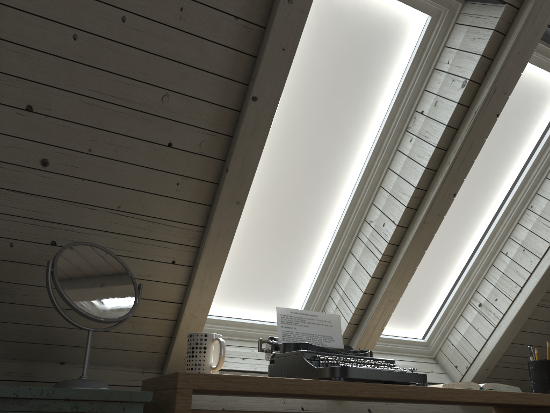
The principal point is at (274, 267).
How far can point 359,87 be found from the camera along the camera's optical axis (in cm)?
142

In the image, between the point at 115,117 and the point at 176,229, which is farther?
the point at 176,229

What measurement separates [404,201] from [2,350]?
3.90 feet

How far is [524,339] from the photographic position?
1890mm

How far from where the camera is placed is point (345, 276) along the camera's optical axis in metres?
1.63

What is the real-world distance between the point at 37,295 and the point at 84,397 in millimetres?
500

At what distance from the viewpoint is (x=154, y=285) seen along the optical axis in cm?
128

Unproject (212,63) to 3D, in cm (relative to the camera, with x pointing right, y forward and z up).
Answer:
(-14, 103, 45)

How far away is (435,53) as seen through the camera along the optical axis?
135cm

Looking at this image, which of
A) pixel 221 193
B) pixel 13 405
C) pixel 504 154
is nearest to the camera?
pixel 13 405

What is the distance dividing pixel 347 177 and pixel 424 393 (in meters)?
0.74

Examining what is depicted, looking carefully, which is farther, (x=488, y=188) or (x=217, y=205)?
(x=488, y=188)

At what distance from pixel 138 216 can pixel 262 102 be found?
1.34 feet

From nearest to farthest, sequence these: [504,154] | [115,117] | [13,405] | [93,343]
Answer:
[13,405], [115,117], [93,343], [504,154]

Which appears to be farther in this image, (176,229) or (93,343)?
(93,343)

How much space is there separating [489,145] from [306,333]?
936 mm

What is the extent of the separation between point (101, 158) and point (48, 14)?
292 millimetres

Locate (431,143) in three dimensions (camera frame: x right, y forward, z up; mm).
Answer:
(439, 1325, 349)

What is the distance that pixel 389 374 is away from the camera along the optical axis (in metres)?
1.15

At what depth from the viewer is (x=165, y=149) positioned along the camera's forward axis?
1.10 meters

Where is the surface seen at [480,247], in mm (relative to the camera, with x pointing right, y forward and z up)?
(804, 1843, 79)

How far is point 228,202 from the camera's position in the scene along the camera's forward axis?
117cm

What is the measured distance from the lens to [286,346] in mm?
1283
